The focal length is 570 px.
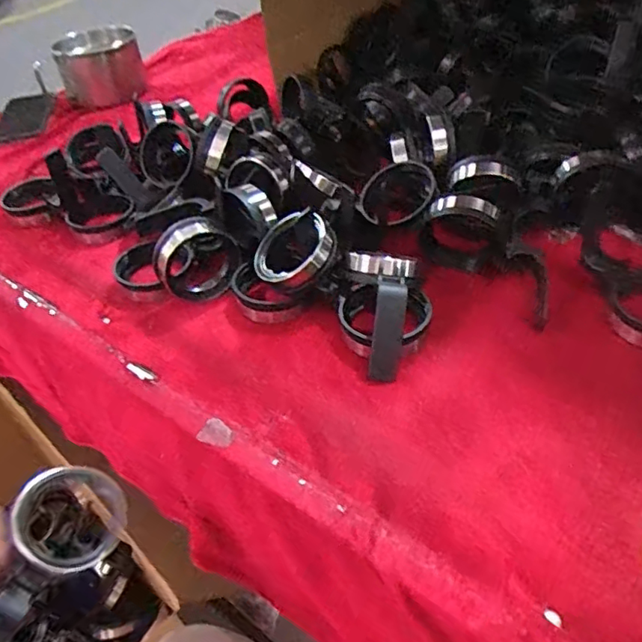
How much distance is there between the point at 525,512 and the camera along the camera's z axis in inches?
13.40

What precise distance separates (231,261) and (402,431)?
230 mm

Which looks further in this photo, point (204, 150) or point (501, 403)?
point (204, 150)

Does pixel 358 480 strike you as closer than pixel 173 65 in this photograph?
Yes

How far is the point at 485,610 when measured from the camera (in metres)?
0.294

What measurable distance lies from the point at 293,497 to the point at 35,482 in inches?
7.36

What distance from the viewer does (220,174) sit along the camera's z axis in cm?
58.3

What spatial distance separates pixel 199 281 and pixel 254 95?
0.357 meters

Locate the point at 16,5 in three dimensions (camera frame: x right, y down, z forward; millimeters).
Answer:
(-858, -890, 1606)

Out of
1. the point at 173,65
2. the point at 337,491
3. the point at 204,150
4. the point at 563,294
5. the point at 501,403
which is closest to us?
the point at 337,491

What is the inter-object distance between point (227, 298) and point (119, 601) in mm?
592

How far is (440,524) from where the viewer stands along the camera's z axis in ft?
1.103

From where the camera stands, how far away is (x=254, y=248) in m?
0.505

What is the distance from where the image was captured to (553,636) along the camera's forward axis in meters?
0.285

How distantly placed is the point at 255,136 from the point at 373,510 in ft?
1.338

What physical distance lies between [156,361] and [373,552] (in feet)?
0.764

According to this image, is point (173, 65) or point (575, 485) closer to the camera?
point (575, 485)

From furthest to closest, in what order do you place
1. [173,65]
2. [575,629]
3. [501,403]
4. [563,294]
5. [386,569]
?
[173,65] → [563,294] → [501,403] → [386,569] → [575,629]

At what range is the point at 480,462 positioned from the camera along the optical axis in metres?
0.367

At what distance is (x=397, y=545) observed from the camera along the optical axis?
1.080 feet

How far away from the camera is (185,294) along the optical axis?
514mm

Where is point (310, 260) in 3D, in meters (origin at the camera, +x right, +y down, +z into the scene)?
(-0.008, -0.049, 0.458)

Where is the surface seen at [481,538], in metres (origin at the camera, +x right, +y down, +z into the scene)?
(0.092, 0.125, 0.328)
